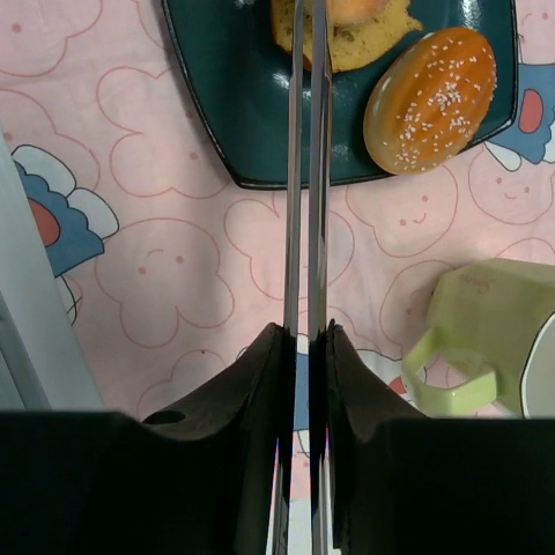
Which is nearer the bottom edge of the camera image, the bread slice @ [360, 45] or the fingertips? The fingertips.
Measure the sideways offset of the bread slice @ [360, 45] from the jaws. 2.2cm right.
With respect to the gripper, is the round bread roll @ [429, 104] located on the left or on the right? Right.
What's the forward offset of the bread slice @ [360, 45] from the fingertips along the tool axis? 14.8cm.
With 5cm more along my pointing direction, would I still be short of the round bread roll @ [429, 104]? Yes.
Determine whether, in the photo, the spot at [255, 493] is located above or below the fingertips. Below.
